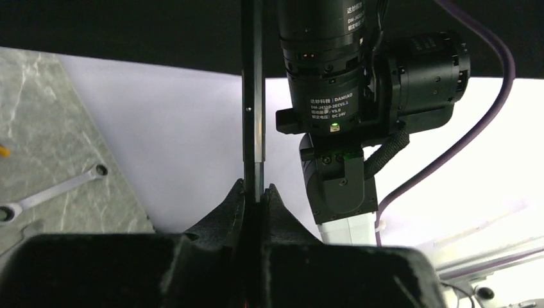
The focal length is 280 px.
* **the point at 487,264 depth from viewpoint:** 22 inches
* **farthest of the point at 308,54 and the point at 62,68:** the point at 62,68
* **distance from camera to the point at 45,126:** 21 inches
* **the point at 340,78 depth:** 7 inches
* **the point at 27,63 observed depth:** 22 inches
